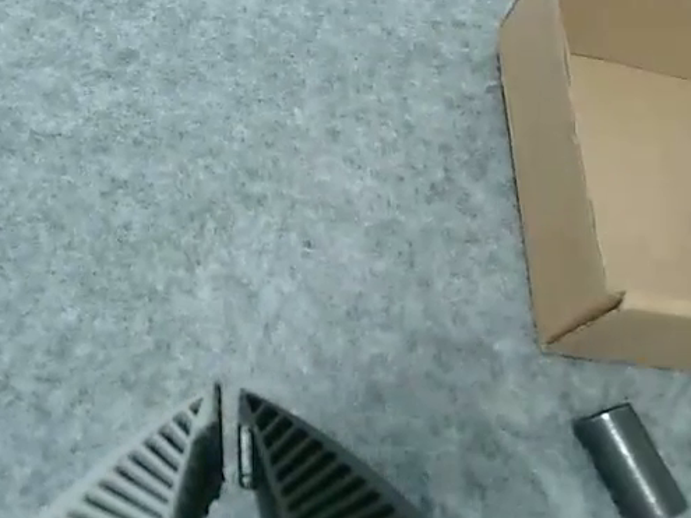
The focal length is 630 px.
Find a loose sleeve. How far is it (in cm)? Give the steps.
Pixel: (630, 465)
Edges: (603, 482), (656, 451)
Size in the image = √((656 - 603)² + (482 - 451)²) = 61 px
True size ≈ 1.7 cm
Distance = focal length · true size / size in the image = 630 · 1.7 / 61 = 17.6 cm
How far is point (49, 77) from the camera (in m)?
0.199
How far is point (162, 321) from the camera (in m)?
0.177
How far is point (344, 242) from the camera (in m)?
0.200
